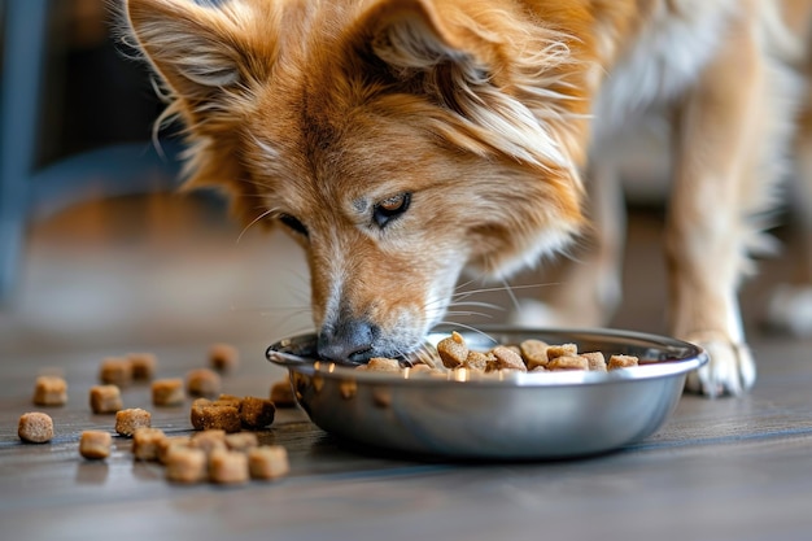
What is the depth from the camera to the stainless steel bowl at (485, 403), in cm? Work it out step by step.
Edges: (266, 359), (706, 359)
Real span across the view: about 18.8 cm
Span in the image = 706 - 266 = 440 px
Focal length: about 1450 px
Distance = focal length * real span / span in the image = 1450 * 18.8 / 440 = 62.0 cm
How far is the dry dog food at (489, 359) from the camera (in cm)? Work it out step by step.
Edges: (372, 361), (639, 364)
Real span across the view: about 12.6 cm
Span in the image = sqrt((639 - 372)^2 + (364 - 361)^2) = 267 px
Distance = focal length * real span / span in the image = 1450 * 12.6 / 267 = 68.4 cm
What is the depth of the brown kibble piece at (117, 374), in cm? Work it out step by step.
Edges: (99, 372), (132, 372)
Real span across the view: about 2.0 cm
Span in the image = 132 - 99 = 33 px
Distance = focal length * real span / span in the image = 1450 * 2.0 / 33 = 87.9 cm
